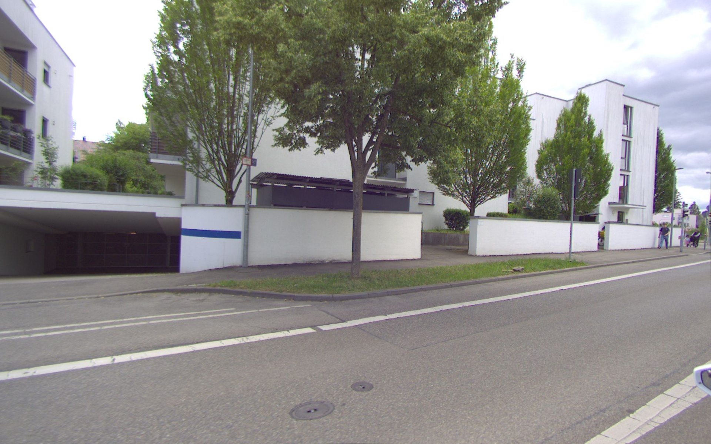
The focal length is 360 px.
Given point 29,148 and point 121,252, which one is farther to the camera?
point 121,252

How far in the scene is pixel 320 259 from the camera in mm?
11447

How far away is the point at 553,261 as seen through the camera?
13.5m

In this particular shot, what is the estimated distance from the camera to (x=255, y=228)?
1035 cm

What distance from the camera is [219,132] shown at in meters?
11.6

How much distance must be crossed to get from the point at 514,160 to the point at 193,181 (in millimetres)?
13004

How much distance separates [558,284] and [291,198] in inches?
304

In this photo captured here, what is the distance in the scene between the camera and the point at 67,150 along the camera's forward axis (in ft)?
79.2

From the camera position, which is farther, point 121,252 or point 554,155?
point 554,155

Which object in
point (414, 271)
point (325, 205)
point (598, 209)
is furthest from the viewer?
point (598, 209)

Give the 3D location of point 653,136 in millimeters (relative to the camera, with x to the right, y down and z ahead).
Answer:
(28443, -8174, 35120)

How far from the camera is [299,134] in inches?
336

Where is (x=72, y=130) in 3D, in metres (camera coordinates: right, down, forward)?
(-20.75, -6.60, 26.49)

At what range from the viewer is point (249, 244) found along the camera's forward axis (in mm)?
10280

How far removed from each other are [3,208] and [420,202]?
18.1 metres

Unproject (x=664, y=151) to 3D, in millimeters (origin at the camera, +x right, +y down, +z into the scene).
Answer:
(29262, -6700, 34847)

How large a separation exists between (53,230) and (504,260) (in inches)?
834

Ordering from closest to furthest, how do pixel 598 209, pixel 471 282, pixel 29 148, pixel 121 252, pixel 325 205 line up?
pixel 471 282, pixel 325 205, pixel 29 148, pixel 121 252, pixel 598 209

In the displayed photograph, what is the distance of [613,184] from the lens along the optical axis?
103 ft

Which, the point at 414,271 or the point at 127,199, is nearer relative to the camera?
the point at 414,271

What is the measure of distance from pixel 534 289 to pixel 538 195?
667 inches

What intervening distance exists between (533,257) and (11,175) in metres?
24.8

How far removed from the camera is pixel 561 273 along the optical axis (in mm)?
11229
